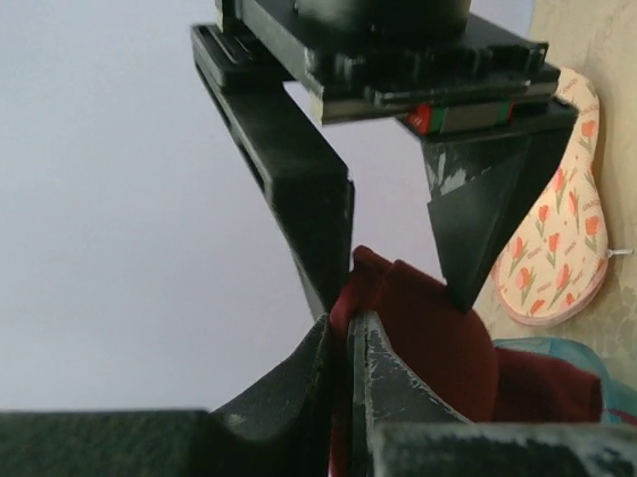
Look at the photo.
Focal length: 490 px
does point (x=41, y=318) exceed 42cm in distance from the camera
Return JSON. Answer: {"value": true}
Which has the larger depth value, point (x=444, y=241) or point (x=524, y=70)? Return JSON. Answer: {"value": "point (x=444, y=241)"}
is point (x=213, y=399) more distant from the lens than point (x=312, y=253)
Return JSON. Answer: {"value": true}
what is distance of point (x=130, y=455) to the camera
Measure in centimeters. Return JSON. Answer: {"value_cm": 3.4}
